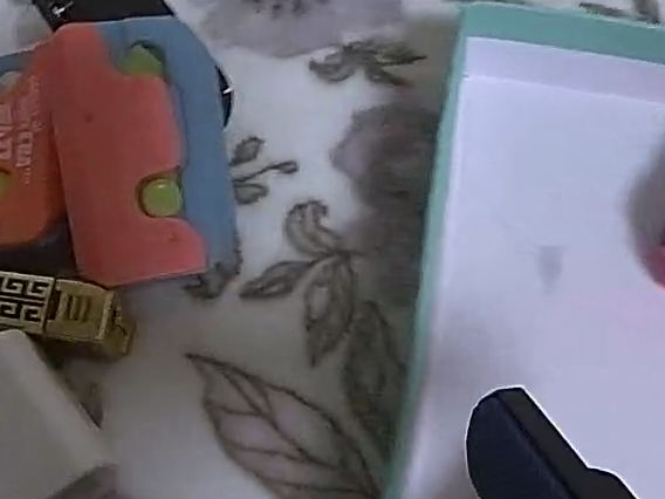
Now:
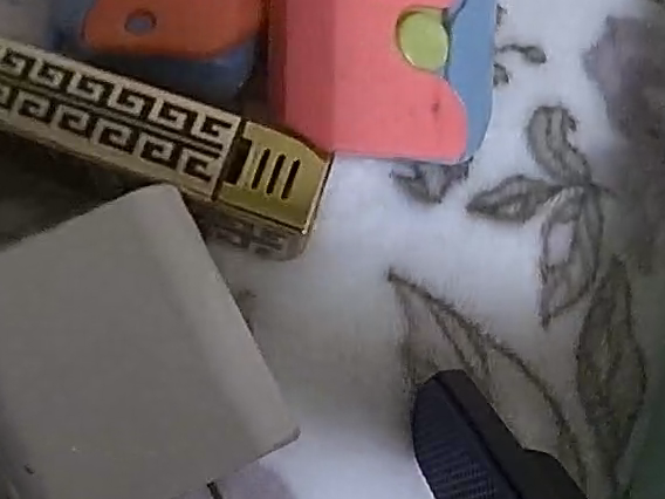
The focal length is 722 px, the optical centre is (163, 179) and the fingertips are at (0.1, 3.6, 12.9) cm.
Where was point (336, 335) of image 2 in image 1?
[157, 402]
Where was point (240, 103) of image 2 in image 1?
[57, 267]
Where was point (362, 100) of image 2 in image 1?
[120, 248]
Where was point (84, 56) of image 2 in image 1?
out of view
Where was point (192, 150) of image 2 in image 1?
[27, 305]
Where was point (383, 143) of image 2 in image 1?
[142, 272]
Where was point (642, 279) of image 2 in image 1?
[397, 311]
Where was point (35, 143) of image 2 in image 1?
out of view
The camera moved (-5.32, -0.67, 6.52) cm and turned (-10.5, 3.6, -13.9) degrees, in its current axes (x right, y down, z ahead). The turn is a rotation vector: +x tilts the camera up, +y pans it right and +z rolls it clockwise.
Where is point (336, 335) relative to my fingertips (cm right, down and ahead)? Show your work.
Same point in image 1: (157, 402)
Lens distortion: small
Without the rotation = (157, 402) rotated by (10.5, -3.6, 13.9) degrees = (77, 252)
Disparity in x = 77 - 336 = -259 px
Pixels from centre = 77 - 163 = -86 px
Depth = (focal length * move right - pixels from centre * move ahead) / disparity = (722 * (-5.32) - (-86) * 6.52) / (-259) = (-3841.04 - (-560.72)) / (-259) = -3280.32 / (-259) = 12.7 cm
Right of the camera: about 3.2 cm
Down from the camera: about 2.9 cm
From the fingertips = (right, down, depth) - fingertips = (3.2, 2.9, 12.7) - (0.1, 3.6, 12.9) = (3.1, -0.7, -0.2) cm
Between the fingers? maybe
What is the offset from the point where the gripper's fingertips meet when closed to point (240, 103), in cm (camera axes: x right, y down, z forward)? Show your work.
Same point in image 1: (57, 267)
Lens distortion: small
Without the rotation = (57, 267) rotated by (10.5, -3.6, 13.9) degrees = (9, 102)
Disparity in x = 9 - 240 = -231 px
Pixels from centre = 9 - 163 = -154 px
Depth = (focal length * move right - pixels from centre * move ahead) / disparity = (722 * (-5.32) - (-154) * 6.52) / (-231) = (-3841.04 - (-1004.08)) / (-231) = -2836.96 / (-231) = 12.3 cm
Right of the camera = (x - centre x) * depth / focal length = (240 - 163) * 12.3 / 722 = 1.3 cm
Down from the camera = (y - centre y) * depth / focal length = (103 - 179) * 12.3 / 722 = -1.3 cm
From the fingertips = (right, down, depth) - fingertips = (1.3, -1.3, 12.3) - (0.1, 3.6, 12.9) = (1.2, -4.9, -0.6) cm
Between the fingers? no
